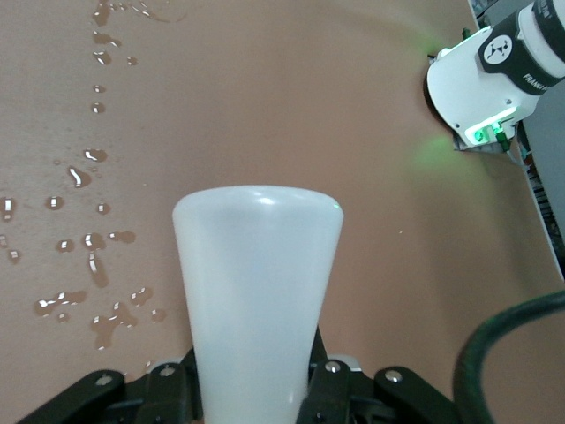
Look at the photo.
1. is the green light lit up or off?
the green light is lit up.
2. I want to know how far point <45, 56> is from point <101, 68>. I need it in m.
0.046
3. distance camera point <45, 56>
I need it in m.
0.310
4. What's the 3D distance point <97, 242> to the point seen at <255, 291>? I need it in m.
0.230
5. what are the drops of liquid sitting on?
a brown tabletop
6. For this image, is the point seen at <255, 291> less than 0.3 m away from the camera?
Yes.
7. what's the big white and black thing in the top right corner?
part of a robot arm
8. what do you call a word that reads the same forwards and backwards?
it's called a palindrome.
